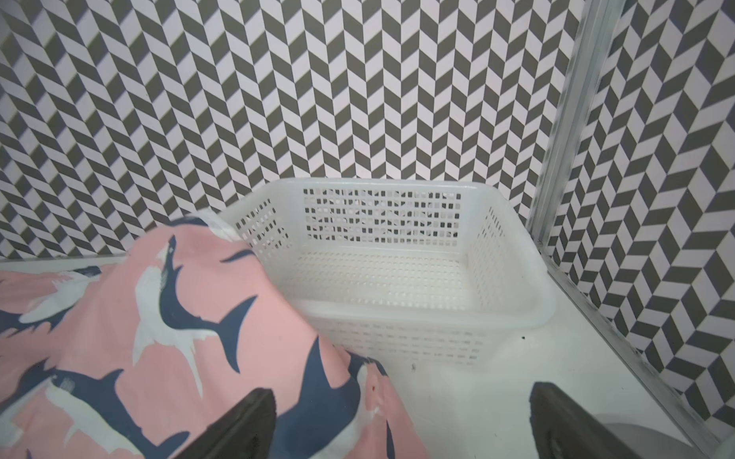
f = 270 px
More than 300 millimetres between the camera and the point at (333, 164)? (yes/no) yes
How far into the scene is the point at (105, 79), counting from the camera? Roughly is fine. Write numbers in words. three hundred seventy millimetres
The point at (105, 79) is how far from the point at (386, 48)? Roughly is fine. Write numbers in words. three hundred eighty-five millimetres
